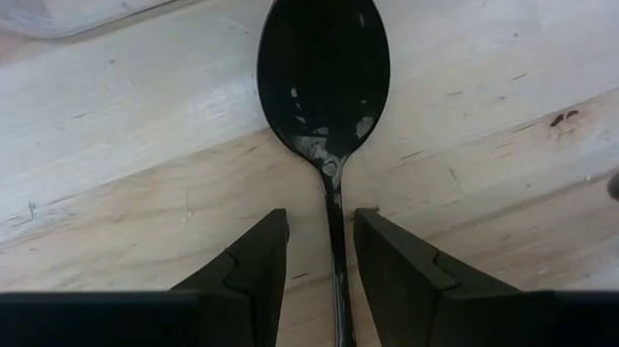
1. up/down in my cam frame to face the black spoon seen at <325, 52>
[1] down [2] up
[2]
2. Ignoring left-right and up-down, how far ahead of the fingers along the approach axis is the black spoon seen at <325, 52>?
0.3 in.
